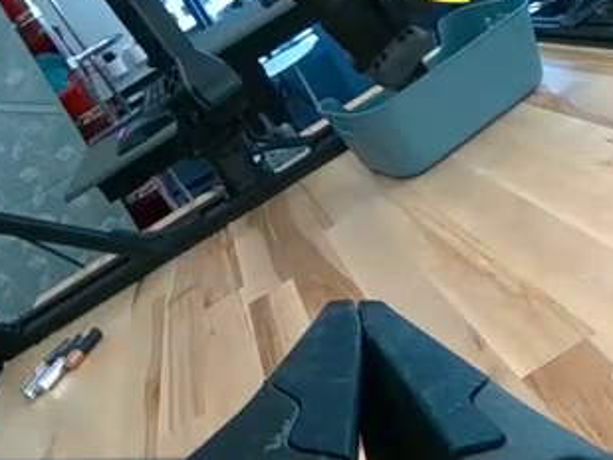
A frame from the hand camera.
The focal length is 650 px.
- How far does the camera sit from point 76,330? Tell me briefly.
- Point 76,330 sits 0.732 m from the camera.
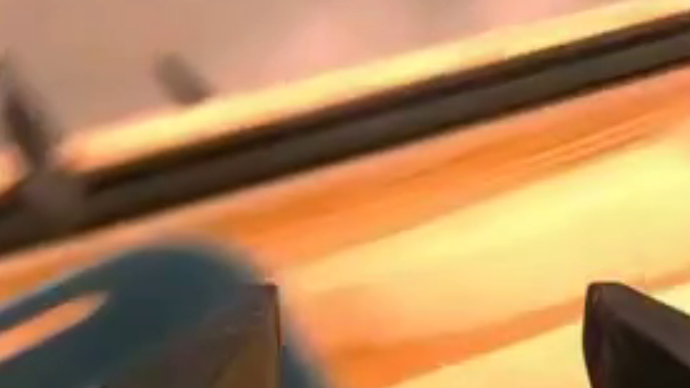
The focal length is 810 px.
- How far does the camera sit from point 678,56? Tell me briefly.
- Point 678,56 sits 0.378 m from the camera.
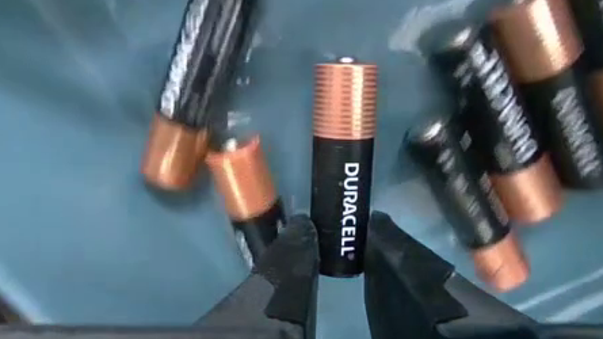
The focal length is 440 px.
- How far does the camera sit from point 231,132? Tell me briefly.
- Point 231,132 sits 0.109 m from the camera.
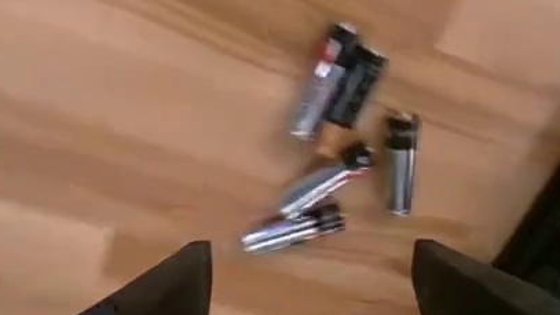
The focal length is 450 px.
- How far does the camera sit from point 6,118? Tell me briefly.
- Point 6,118 sits 0.194 m from the camera.
